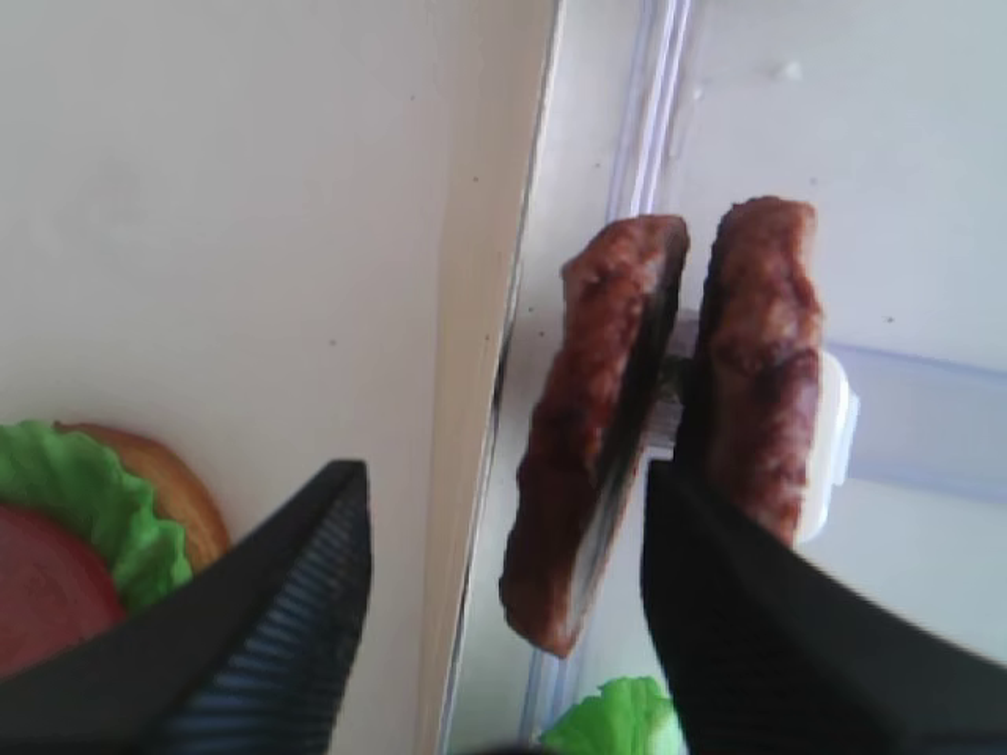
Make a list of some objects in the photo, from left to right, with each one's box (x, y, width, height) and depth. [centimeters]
- green lettuce: [0, 422, 192, 190]; 22.0 cm
- clear plastic container: [445, 0, 562, 752]; 18.8 cm
- green lettuce: [541, 678, 142, 77]; 20.1 cm

